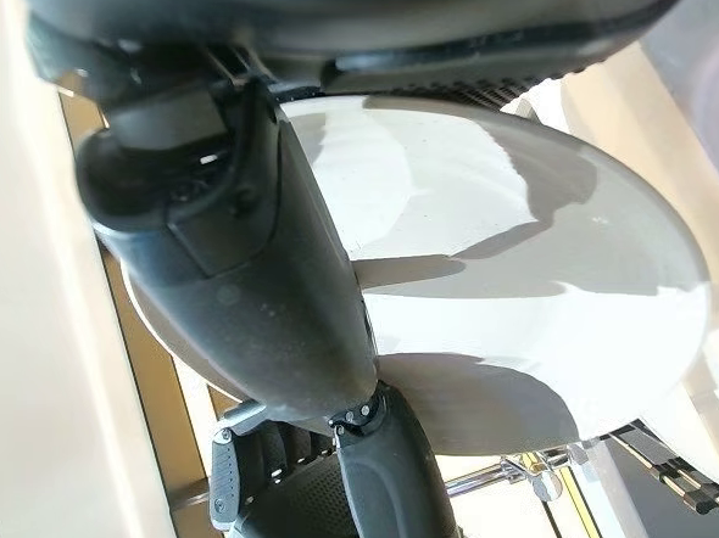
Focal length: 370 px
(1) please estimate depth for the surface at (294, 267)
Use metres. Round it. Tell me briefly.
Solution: Seen from the camera, the surface at (294, 267) lies at a depth of 0.06 m.
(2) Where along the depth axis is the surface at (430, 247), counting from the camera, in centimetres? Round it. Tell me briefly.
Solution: The surface at (430, 247) lies at roughly 13 cm from the camera.
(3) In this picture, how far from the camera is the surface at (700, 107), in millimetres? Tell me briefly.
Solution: The distance from the camera to the surface at (700, 107) is 123 mm.
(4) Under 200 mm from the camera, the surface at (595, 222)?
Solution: Yep.
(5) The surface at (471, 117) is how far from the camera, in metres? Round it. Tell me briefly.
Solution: From where the picture was taken, the surface at (471, 117) is about 0.07 m away.
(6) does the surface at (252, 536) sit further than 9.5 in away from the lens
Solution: Nope.
